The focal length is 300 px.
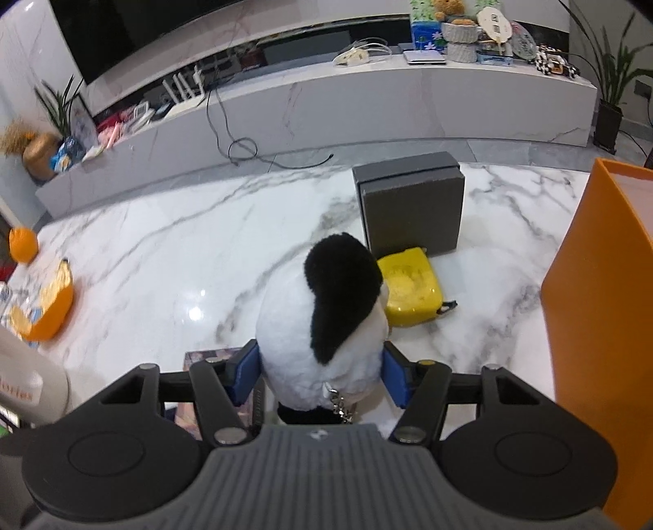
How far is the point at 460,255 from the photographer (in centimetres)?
22.9

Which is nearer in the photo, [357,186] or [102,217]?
[357,186]

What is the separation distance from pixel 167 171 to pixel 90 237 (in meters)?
1.076

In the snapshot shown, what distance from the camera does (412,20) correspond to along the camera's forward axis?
2.803 feet

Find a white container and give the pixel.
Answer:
(29,383)

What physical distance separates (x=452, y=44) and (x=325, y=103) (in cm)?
55.4

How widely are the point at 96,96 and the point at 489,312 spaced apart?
79.56 inches

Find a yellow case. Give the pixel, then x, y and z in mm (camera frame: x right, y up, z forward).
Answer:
(410, 292), at (58, -10, 196)

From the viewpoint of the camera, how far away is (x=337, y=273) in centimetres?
11.1

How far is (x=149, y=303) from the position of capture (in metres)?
0.275

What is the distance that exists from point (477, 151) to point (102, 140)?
5.876 ft

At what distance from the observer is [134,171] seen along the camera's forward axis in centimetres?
131.9

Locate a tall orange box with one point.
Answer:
(600, 318)

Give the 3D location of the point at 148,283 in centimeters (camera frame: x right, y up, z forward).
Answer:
(-18.7, -0.8, 29.4)

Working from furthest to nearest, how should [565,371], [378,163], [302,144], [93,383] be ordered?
[302,144] > [93,383] > [378,163] > [565,371]

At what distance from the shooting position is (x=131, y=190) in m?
1.416

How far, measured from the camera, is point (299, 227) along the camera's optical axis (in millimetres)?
289

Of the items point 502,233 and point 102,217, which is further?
point 102,217

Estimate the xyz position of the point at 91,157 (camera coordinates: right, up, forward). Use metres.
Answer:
(-1.254, 0.650, 1.229)

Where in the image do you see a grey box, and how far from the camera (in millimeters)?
[412,208], 195 millimeters

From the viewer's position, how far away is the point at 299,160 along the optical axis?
3.725 ft
